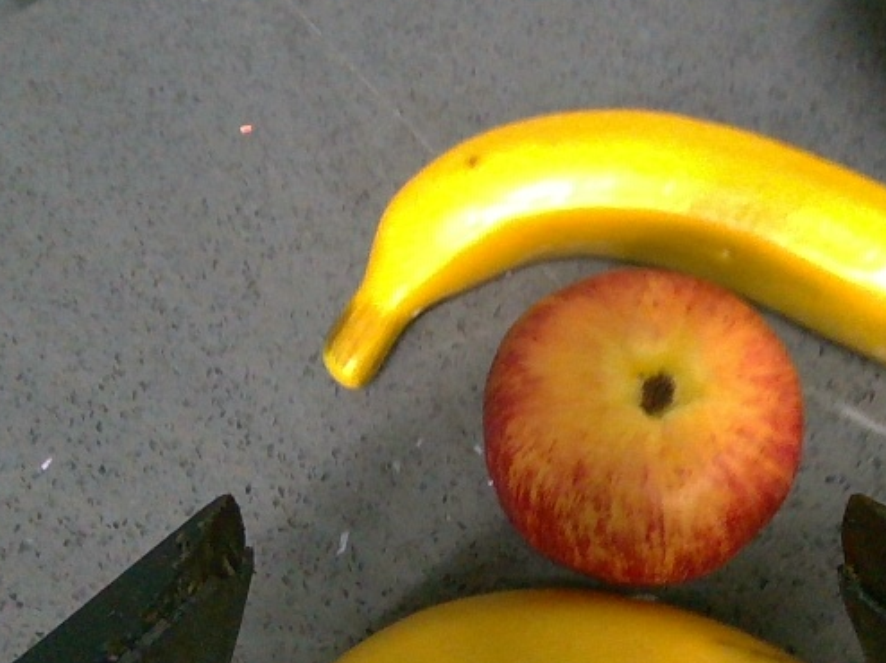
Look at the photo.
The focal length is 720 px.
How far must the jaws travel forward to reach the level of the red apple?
3.5 centimetres
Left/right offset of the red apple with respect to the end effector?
Right 2.5 centimetres
